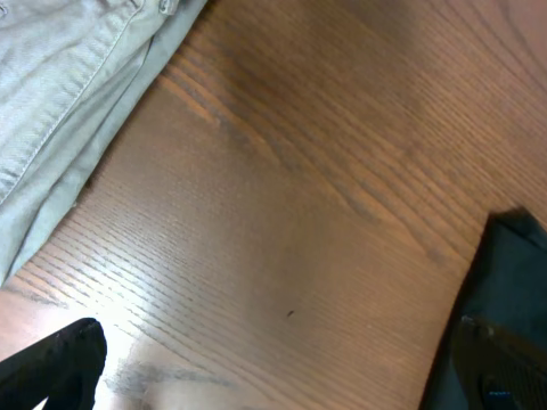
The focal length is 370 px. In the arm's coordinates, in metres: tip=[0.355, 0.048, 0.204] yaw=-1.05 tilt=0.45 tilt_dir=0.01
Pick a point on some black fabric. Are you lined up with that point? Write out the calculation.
Black fabric: at (529, 290)
Where the gripper would land: (218, 228)
Gap right in the picture ≈ 0.308 m
Gap up in the picture ≈ -0.067 m
Picture right, in the arm's axes = (cos(yaw), sin(yaw)) = (cos(-1.05), sin(-1.05)) = (0.498, -0.867)
Picture up, in the arm's axes = (-sin(yaw), cos(yaw)) = (0.867, 0.498)
Move = gap right · picture right + gap up · picture up = 0.308 · (0.498, -0.867) + (-0.067) · (0.867, 0.498) = (0.095, -0.300) m
New position = tip + move = (0.355, 0.048) + (0.095, -0.300) = (0.450, -0.252) m
Distance to move = √(0.095² + (-0.300)²) = 0.315 m
Lined up (within 0.02 m)? 0.315 ≥ 0.02, so no
